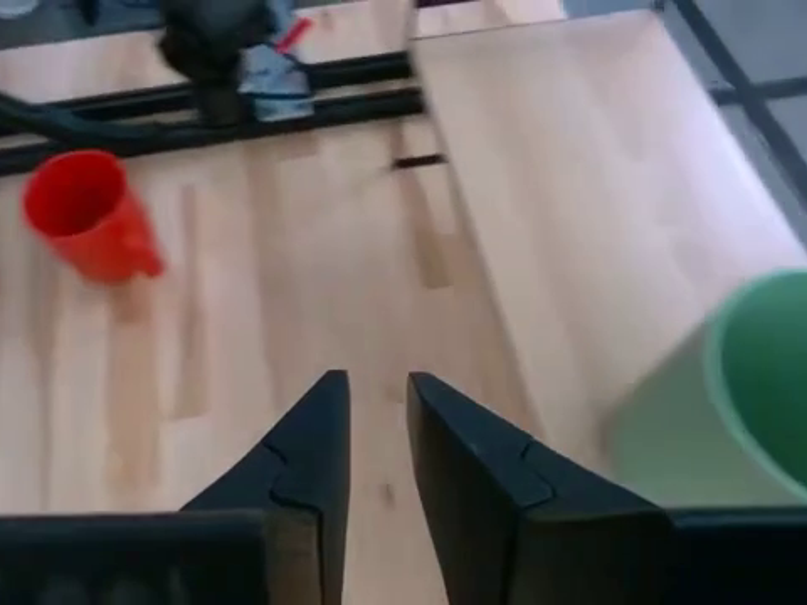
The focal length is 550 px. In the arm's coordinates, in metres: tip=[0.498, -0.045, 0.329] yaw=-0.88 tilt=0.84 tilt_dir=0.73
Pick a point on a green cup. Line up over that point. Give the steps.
Green cup: at (754, 360)
Where the gripper would land: (372, 533)
Gap right in the picture ~ 0.161 m
Gap up in the picture ~ 0.050 m
Picture right, in the arm's axes = (cos(yaw), sin(yaw)) = (cos(-0.88), sin(-0.88)) = (0.637, -0.771)
Picture up, in the arm's axes = (-sin(yaw), cos(yaw)) = (0.771, 0.637)
Move = gap right * picture right + gap up * picture up = 0.161 * (0.637, -0.771) + 0.050 * (0.771, 0.637) = (0.141, -0.092) m
Goal = tip + move = (0.498, -0.045) + (0.141, -0.092) = (0.639, -0.137) m
Length of the move = sqrt(0.141**2 + (-0.092)**2) = 0.168 m
Lined up before moving (within 0.02 m)? 0.168 >= 0.02, so no
